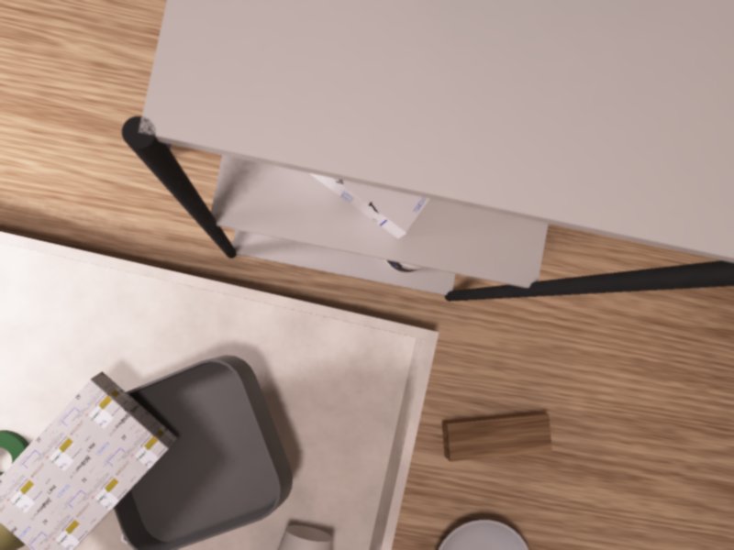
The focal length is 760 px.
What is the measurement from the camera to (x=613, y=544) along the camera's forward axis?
97.9 centimetres

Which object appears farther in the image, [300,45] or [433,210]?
[433,210]

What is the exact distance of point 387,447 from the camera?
947 millimetres

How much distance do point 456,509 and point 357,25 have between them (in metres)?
0.764

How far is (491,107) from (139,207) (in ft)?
2.268

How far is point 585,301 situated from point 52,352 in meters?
0.666

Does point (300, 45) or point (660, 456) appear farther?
point (660, 456)

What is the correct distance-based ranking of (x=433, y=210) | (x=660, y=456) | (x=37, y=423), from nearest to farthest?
(x=433, y=210) → (x=37, y=423) → (x=660, y=456)

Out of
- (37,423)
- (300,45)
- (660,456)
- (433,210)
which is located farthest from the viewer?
(660,456)

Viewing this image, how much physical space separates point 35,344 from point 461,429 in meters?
0.521

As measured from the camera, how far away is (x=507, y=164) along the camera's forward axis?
320mm

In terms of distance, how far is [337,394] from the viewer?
3.094 ft

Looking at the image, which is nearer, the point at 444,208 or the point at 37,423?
the point at 444,208

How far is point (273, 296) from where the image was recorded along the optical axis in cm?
86.8

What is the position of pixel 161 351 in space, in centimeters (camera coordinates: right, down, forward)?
(-24.9, 9.3, 92.0)

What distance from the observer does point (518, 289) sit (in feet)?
2.205

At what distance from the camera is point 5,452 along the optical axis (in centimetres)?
89.4

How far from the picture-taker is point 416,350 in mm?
938

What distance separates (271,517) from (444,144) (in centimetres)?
71.8

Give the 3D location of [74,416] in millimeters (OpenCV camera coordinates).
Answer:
(-306, 148, 797)

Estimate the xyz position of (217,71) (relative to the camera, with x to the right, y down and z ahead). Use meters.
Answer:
(-0.060, -0.082, 0.307)

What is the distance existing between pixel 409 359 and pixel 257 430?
0.222 meters

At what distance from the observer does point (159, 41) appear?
0.305 m
